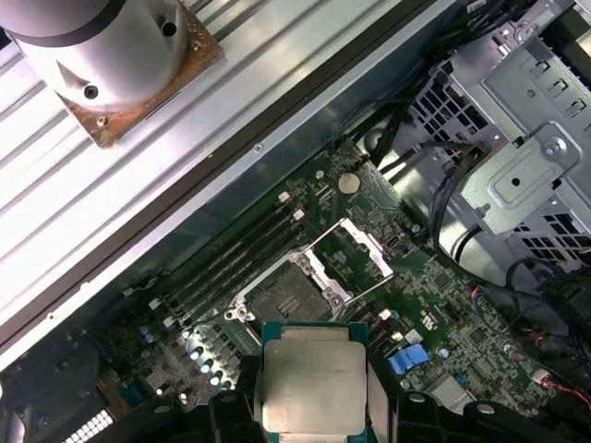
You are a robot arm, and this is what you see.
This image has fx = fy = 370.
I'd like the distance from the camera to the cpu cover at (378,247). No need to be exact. 13 in
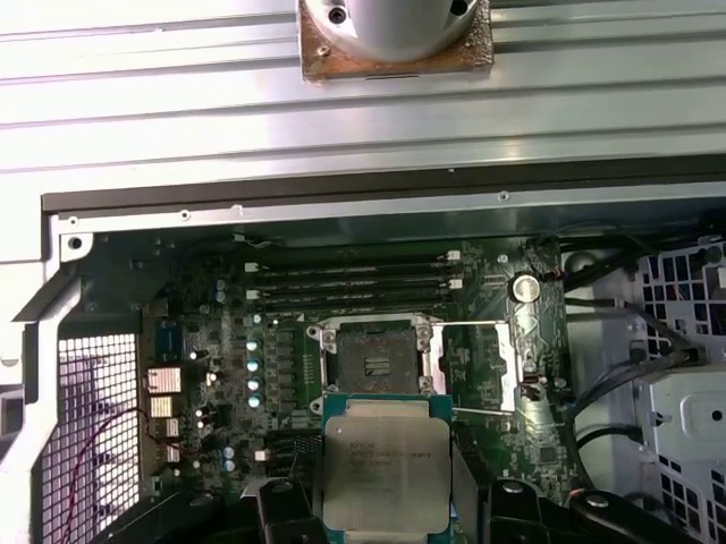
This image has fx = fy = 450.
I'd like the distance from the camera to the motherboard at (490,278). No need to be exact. 13 in
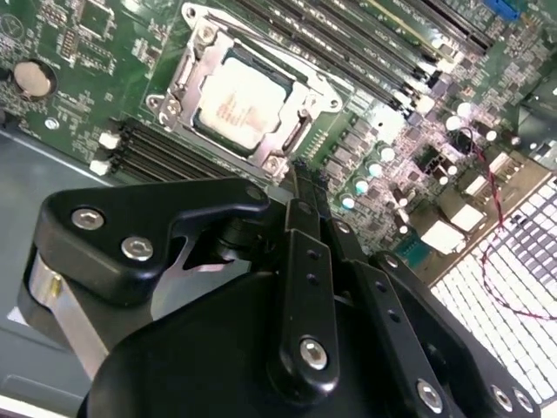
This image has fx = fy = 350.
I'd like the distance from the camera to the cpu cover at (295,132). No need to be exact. 8 in
